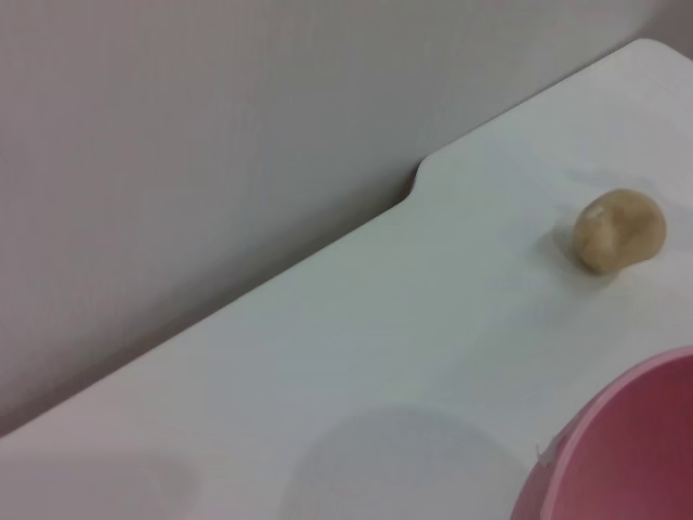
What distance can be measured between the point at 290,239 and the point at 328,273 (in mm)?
42

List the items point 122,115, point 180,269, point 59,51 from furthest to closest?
1. point 180,269
2. point 122,115
3. point 59,51

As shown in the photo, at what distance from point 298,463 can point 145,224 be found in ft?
0.48

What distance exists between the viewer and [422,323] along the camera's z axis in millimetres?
424

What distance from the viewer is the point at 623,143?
1.931ft

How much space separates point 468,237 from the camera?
480mm

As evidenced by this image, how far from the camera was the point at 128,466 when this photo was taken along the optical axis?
13.14 inches

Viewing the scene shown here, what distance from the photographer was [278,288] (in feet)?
1.38

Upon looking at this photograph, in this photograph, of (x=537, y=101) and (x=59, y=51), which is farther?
(x=537, y=101)

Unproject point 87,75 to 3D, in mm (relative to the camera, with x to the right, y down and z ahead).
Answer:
(-97, -72, 257)

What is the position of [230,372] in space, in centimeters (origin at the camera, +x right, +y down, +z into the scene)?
(-6.2, 6.3, 37.7)

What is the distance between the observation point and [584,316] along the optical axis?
45.0 centimetres

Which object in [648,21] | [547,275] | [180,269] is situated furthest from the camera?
[648,21]

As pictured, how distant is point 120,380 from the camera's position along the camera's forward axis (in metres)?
0.36

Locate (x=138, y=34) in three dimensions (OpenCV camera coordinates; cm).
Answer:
(-7.9, -8.9, 26.0)

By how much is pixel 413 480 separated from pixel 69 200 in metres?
0.22

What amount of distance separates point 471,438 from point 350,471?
75 millimetres

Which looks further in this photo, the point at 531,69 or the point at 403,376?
the point at 531,69

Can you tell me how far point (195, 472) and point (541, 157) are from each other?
14.96 inches

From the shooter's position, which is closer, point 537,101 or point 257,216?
point 257,216

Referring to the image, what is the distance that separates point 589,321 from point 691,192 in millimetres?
195

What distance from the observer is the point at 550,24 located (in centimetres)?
53.5

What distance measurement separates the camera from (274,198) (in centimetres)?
41.1
